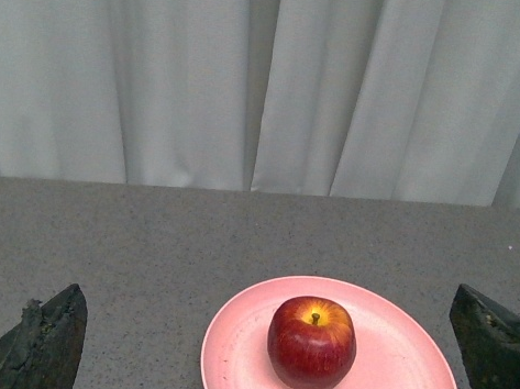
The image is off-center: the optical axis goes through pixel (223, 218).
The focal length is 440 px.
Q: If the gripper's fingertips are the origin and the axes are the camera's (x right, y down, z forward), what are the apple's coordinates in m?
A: [0.062, 0.074, 0.260]
